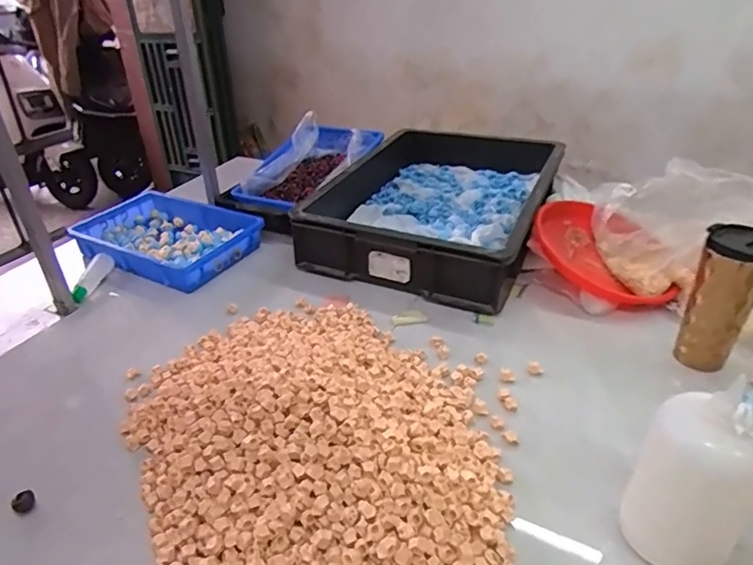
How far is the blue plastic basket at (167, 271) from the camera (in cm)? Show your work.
Edge pixels: (78, 223), (237, 262)
Real span ~ 35.4 cm
Span in the image = sqrt((237 - 78)**2 + (262 - 223)**2) = 164 px
Focal length ~ 520 px
Distance from the camera = focal length * real span / span in the image = 520 * 35.4 / 164 = 112.2 cm
